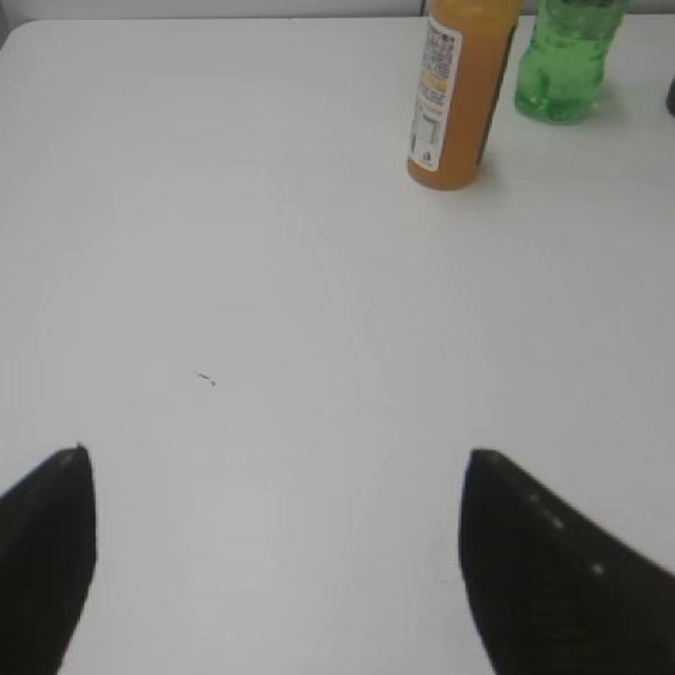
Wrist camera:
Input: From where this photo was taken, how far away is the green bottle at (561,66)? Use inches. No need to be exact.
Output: Approximately 18 inches
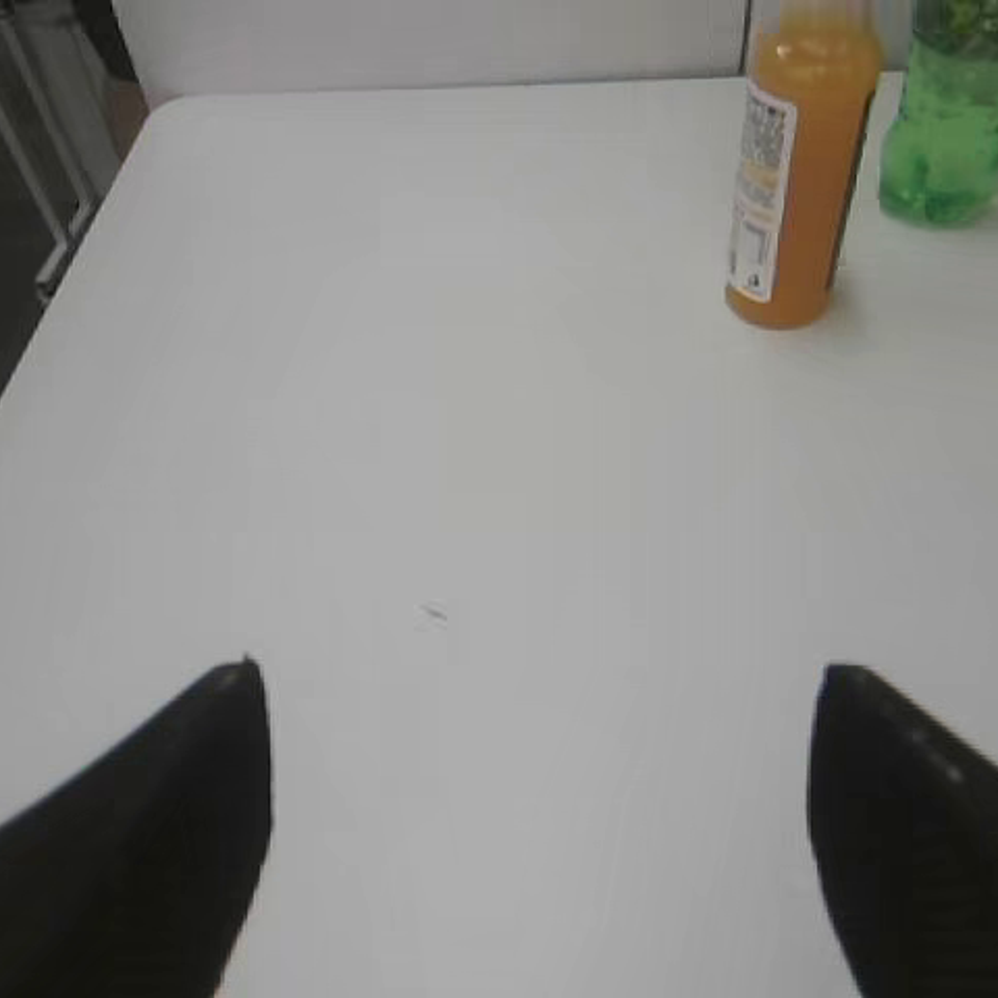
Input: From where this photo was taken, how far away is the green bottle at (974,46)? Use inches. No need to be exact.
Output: Approximately 18 inches
